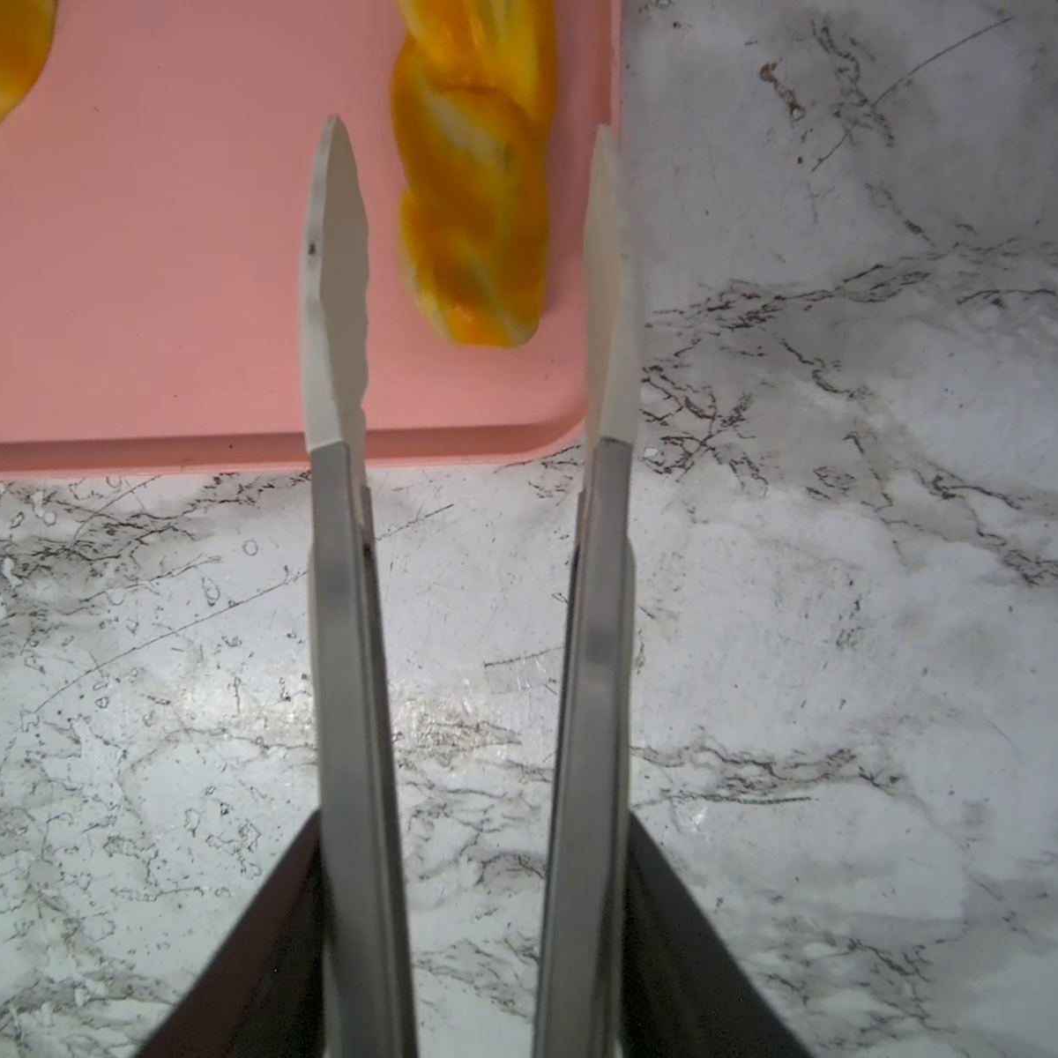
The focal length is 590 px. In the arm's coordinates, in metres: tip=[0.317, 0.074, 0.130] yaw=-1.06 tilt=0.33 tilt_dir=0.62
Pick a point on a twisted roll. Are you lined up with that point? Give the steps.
Twisted roll: pixel (477, 60)
Spot straight below the gripper: (484, 610)
Offset right in the image ≈ -0.001 m
Offset up in the image ≈ 0.153 m
Image right, in the arm's axes = (cos(yaw), sin(yaw)) = (cos(-1.06), sin(-1.06)) = (0.489, -0.872)
Image up, in the arm's axes = (-sin(yaw), cos(yaw)) = (0.872, 0.489)
Move = offset right · image right + offset up · image up = -0.001 · (0.489, -0.872) + 0.153 · (0.872, 0.489) = (0.133, 0.076) m
Target = tip + move = (0.317, 0.074) + (0.133, 0.076) = (0.450, 0.150) m
Length of the move = √(0.133² + 0.076²) = 0.153 m
Lined up (within 0.02 m)? 0.153 ≥ 0.02, so no
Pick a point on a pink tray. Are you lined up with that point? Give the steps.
Pink tray: pixel (18, 302)
Spot straight below the gripper: (484, 610)
Offset right in the image ≈ -0.159 m
Offset up in the image ≈ 0.102 m
Image right, in the arm's axes = (cos(yaw), sin(yaw)) = (cos(-1.06), sin(-1.06)) = (0.489, -0.872)
Image up, in the arm's axes = (-sin(yaw), cos(yaw)) = (0.872, 0.489)
Move = offset right · image right + offset up · image up = -0.159 · (0.489, -0.872) + 0.102 · (0.872, 0.489) = (0.011, 0.189) m
Target = tip + move = (0.317, 0.074) + (0.011, 0.189) = (0.328, 0.263) m
Length of the move = √(0.011² + 0.189²) = 0.189 m
Lined up (within 0.02 m)? 0.189 ≥ 0.02, so no
